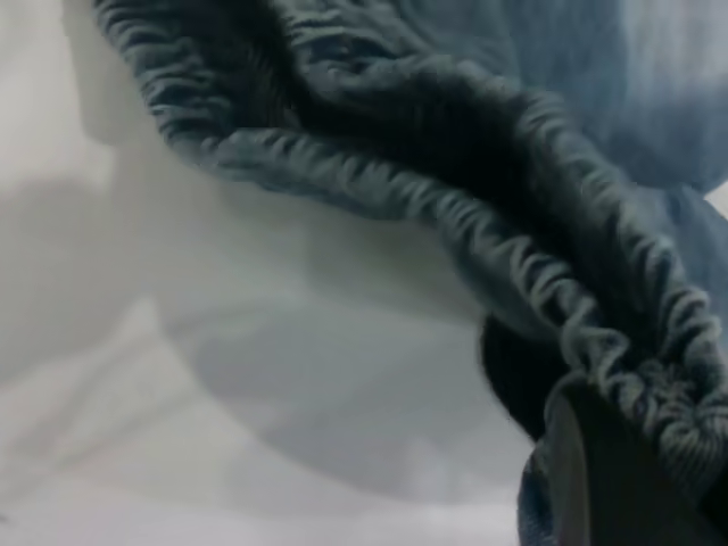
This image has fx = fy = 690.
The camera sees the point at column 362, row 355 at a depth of 334 mm.
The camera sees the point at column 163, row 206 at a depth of 255 mm.
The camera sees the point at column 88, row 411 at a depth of 254 mm.
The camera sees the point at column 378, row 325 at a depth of 336 mm.
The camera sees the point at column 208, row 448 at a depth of 291 mm.
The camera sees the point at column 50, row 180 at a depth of 229 mm.
